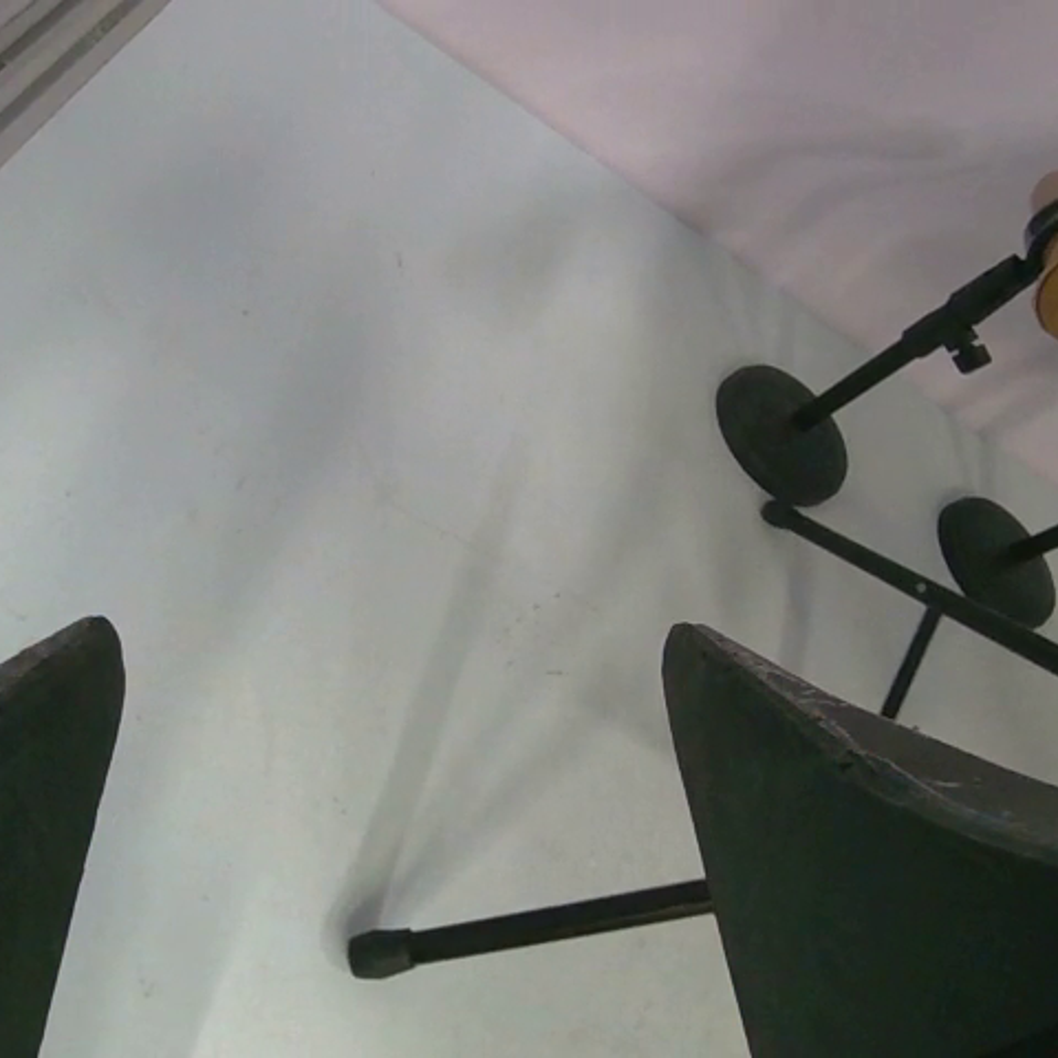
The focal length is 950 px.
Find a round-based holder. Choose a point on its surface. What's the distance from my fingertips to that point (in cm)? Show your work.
Where the fingertips would meet: at (387, 646), depth ≈ 14.9 cm
Round-based holder: at (792, 457), depth ≈ 66.5 cm
Forward = object depth - fingertip depth = 66.5 - 14.9 = 51.6 cm
Right of the fingertips ≈ 28.0 cm
Down from the fingertips ≈ -7.1 cm
Distance = √(forward² + right² + down²) = √(51.6² + 28.0² + (-7.1)²) = 59.1 cm
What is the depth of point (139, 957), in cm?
35.5
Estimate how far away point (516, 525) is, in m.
0.537
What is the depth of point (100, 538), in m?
0.421
